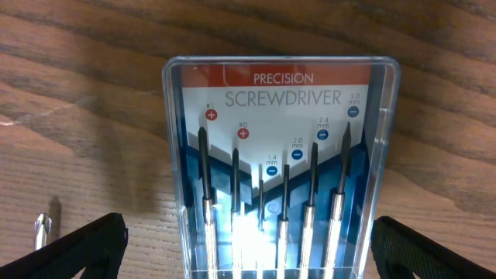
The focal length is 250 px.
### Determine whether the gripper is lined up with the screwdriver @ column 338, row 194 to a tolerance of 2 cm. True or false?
False

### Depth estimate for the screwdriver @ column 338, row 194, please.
9.8 cm

